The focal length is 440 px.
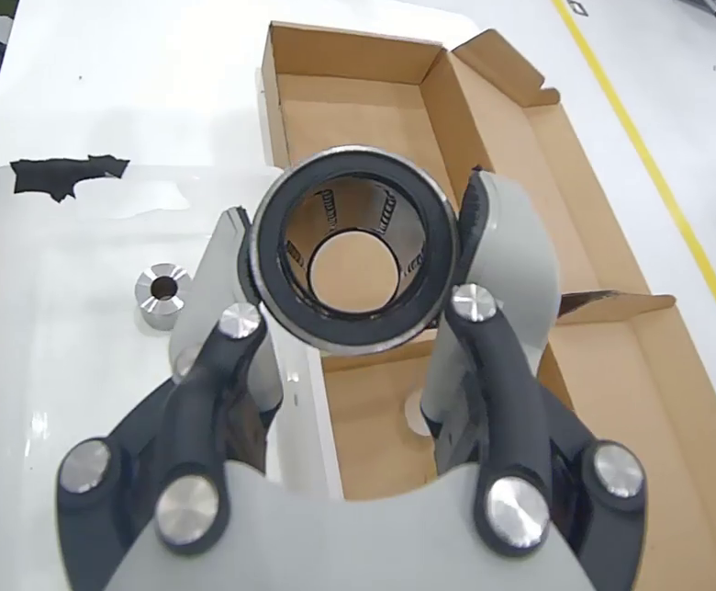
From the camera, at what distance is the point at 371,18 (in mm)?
542

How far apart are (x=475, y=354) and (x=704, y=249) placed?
195.2 cm

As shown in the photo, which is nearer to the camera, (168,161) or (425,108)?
(168,161)

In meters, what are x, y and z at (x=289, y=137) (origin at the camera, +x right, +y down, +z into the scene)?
(-0.075, -0.166, 0.444)

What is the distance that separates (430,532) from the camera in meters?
0.062

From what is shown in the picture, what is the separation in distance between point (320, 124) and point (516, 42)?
156.7 cm

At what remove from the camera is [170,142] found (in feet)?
1.329

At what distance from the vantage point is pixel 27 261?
33.5cm

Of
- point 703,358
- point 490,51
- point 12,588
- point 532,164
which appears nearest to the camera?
point 12,588

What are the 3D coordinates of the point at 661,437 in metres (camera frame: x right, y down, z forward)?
(0.312, 0.148, 0.461)

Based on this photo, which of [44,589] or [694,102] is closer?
[44,589]

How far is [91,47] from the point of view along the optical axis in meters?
0.407

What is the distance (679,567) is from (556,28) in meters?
2.059

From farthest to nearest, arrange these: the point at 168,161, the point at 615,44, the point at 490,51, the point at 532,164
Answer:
the point at 615,44
the point at 532,164
the point at 490,51
the point at 168,161

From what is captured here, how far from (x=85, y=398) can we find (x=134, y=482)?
30.1 cm

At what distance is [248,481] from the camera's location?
0.223 ft

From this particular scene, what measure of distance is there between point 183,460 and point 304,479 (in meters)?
0.269

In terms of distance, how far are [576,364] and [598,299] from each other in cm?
6.3

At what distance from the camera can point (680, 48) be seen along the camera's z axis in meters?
2.095

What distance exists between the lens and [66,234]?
1.147 feet

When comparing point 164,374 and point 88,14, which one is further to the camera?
point 88,14

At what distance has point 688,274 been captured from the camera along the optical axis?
1470 mm

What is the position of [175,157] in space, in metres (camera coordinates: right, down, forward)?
(-0.175, -0.129, 0.402)
